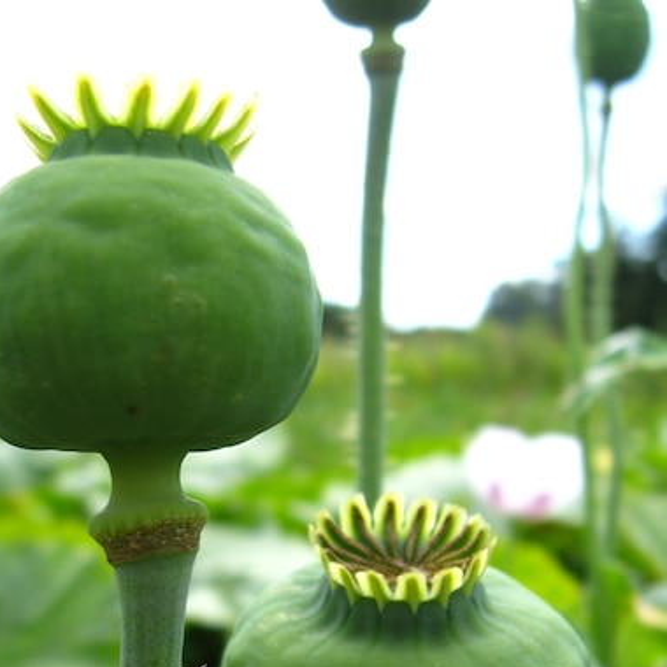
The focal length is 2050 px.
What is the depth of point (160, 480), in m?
0.231
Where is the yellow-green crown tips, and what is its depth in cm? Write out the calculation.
Pixel: (141, 127)
Opposite edges: (20, 123), (250, 130)
Size in the image = sqrt((250 - 20)^2 + (130 - 123)^2) = 230 px
Real size: about 2.5 cm
Distance from the camera = focal length * real size / size in the image = 2050 * 2.5 / 230 = 22.3 cm
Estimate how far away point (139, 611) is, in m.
0.232
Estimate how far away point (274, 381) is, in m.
0.224
